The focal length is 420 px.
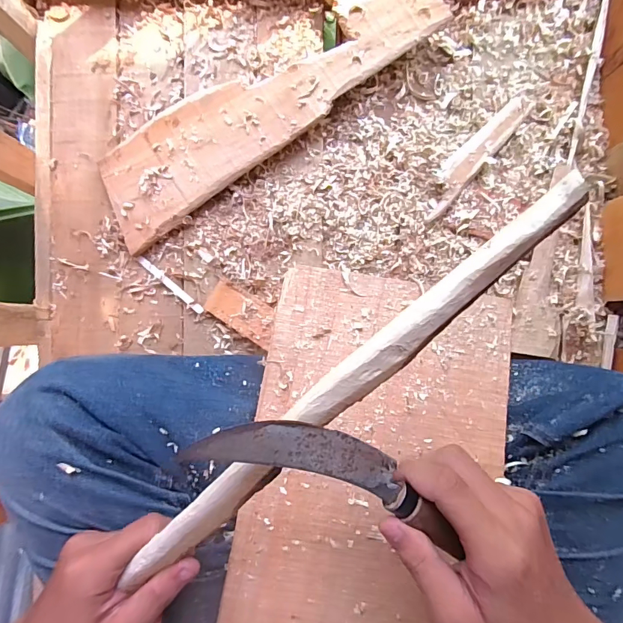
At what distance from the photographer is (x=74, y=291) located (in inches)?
21.19

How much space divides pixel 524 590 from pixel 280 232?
41.8cm

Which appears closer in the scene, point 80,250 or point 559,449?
point 559,449

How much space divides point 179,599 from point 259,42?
594 millimetres

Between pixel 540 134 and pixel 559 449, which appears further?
pixel 540 134

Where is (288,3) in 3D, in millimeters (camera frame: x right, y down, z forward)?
(-29, -385, 520)

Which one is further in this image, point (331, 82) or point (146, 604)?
point (331, 82)

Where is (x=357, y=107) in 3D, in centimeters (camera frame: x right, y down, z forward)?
(5.8, -25.4, 51.8)

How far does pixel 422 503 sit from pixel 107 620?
0.650 feet

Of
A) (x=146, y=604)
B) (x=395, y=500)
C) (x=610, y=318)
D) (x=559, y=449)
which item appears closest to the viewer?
(x=395, y=500)

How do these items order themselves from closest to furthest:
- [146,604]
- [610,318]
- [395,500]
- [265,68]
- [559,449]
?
[395,500]
[146,604]
[559,449]
[610,318]
[265,68]

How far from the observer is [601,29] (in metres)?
0.479

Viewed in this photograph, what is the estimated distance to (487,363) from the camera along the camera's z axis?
343 millimetres

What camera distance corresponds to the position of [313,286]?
34.4 centimetres

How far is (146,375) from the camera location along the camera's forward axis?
0.324 meters

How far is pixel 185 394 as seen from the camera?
1.084ft

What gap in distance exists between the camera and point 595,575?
31.2 cm

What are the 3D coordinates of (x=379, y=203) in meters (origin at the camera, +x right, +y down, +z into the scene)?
(0.084, -0.133, 0.513)

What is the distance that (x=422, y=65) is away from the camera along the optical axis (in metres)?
0.514

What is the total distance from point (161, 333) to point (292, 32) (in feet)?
1.356

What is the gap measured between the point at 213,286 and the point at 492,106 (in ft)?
1.329

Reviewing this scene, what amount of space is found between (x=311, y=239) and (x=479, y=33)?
0.324m

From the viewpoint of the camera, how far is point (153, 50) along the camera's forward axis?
53.3 centimetres
